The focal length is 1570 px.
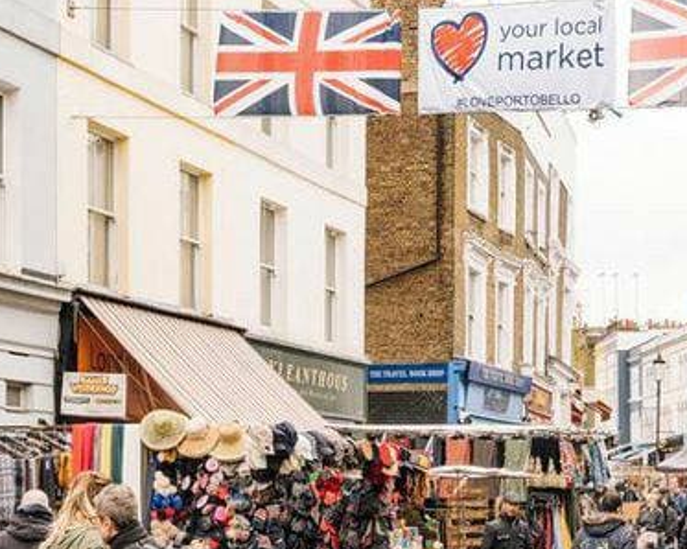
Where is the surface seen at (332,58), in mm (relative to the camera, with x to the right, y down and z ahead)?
(-106, -2123, 15559)

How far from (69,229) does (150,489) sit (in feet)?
16.7

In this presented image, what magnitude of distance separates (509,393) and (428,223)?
6081 millimetres

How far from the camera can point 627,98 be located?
14078mm

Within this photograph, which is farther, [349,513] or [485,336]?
[485,336]

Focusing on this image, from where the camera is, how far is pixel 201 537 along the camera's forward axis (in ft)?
44.7

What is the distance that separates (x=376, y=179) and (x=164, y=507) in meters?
20.5

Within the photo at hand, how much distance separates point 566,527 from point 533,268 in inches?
742

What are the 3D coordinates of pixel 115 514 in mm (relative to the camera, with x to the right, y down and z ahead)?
(-1142, 1202, 7821)

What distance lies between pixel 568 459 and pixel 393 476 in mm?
7381

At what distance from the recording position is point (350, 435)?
2481 centimetres

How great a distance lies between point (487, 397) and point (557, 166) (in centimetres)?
1380

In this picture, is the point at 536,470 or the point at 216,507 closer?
the point at 216,507

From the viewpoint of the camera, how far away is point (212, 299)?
22.3m

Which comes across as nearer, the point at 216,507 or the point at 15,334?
the point at 216,507

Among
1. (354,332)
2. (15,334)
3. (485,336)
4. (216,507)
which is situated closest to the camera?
(216,507)

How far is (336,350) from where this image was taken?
27026 millimetres

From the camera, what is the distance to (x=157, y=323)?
793 inches

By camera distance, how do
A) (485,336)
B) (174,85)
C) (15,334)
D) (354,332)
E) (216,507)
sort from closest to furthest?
(216,507)
(15,334)
(174,85)
(354,332)
(485,336)

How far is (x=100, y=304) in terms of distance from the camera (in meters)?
19.1

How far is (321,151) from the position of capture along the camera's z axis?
2712 cm

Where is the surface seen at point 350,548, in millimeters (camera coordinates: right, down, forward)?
(74, 2767, 15759)

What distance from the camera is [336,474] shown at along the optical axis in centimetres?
1557
